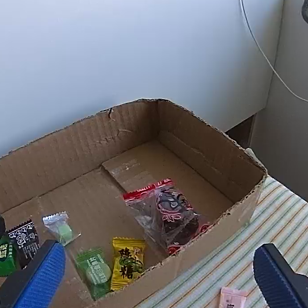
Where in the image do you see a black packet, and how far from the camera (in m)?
(25, 239), 0.221 m

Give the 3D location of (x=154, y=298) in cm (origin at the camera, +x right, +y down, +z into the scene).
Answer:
(0.1, 11.4, 19.7)

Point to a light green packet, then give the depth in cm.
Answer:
(94, 270), 20.9 cm

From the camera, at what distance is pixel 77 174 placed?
297 mm

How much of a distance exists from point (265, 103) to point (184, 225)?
538 mm

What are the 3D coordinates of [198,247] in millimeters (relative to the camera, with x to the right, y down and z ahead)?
(32, 67, 186)

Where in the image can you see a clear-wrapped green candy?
(63, 230)

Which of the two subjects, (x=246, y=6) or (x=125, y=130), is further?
(x=246, y=6)

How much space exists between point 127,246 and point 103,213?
54 mm

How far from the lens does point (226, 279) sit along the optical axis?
0.207 meters

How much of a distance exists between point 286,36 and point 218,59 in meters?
0.218

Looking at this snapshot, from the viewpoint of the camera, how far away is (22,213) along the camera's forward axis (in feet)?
0.840

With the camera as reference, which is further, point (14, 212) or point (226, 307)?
point (14, 212)

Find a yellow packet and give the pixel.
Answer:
[127,258]

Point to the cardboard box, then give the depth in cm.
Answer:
[200, 242], 18.0 cm

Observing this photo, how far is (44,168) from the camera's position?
270 mm

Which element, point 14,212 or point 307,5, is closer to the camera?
point 14,212

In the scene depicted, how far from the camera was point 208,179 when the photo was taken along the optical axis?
28.6cm

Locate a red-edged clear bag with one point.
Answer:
(167, 218)

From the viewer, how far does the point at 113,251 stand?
0.218 m

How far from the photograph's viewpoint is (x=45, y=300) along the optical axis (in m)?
0.082

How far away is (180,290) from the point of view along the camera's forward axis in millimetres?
202

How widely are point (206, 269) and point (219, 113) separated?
36.7 cm
